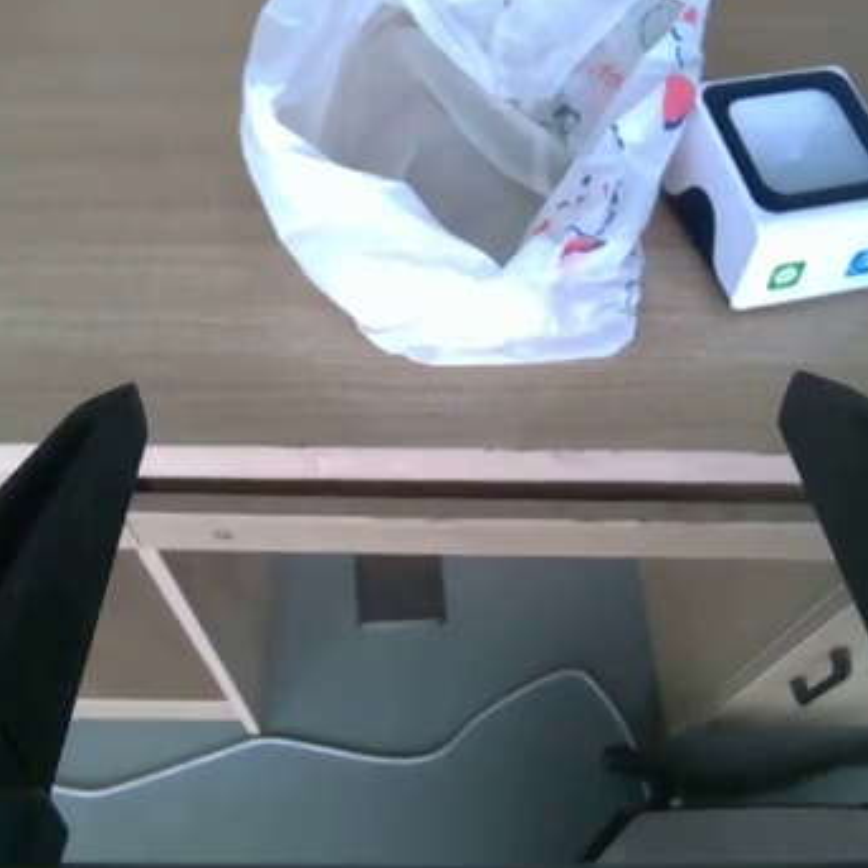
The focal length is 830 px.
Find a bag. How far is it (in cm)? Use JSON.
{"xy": [469, 99], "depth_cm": 52.4}
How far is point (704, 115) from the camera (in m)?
0.43
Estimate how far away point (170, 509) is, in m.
0.49
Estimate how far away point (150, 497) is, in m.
0.49
